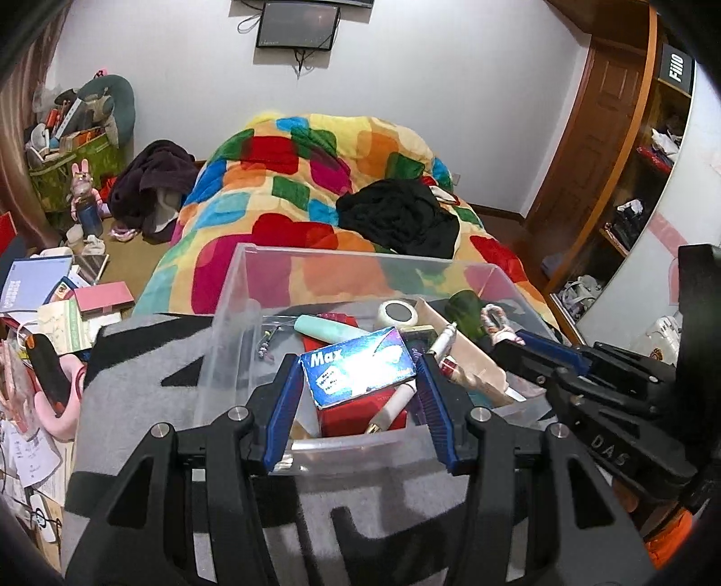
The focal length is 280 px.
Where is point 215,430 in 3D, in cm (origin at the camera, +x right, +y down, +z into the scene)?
(-4.1, 4.0, 6.3)

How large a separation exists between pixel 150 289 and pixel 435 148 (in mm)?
1830

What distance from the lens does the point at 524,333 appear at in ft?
0.515

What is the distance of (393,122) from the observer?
1.477m

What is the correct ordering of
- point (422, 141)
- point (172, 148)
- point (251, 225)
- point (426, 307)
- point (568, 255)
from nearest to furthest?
point (426, 307) < point (251, 225) < point (172, 148) < point (422, 141) < point (568, 255)

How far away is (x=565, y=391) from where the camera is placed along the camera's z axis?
0.097 meters

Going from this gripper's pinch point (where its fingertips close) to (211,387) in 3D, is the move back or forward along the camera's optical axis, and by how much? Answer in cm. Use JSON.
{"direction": "back", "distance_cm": 1.9}

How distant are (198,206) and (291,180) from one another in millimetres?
242

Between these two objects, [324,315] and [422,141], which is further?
[422,141]

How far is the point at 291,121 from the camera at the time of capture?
0.703 meters

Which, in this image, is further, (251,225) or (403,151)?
(403,151)

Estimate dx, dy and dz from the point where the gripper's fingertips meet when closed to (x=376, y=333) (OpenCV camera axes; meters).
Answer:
(0.007, -0.015, -0.002)

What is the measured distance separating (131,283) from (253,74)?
4.176 ft

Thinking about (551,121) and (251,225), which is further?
(551,121)

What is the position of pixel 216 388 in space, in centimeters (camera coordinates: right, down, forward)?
(-7.3, 4.9, 11.9)

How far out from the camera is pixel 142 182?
0.566 metres

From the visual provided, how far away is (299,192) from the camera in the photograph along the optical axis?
2.076 ft

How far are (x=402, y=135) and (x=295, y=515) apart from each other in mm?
937

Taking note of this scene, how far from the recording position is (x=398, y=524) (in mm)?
128

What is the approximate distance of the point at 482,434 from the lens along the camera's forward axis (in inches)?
2.50

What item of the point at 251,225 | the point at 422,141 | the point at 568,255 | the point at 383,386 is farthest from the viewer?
the point at 568,255

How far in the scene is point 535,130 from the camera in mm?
1594

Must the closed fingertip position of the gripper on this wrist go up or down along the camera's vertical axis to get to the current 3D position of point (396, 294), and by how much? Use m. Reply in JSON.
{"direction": "up", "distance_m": 0.031}

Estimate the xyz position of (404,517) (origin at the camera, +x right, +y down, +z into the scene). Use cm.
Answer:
(2.8, 14.6, 13.2)

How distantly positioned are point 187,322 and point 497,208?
248.6cm

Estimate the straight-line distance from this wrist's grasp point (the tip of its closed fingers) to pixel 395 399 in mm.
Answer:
52

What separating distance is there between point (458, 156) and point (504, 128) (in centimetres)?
45.0
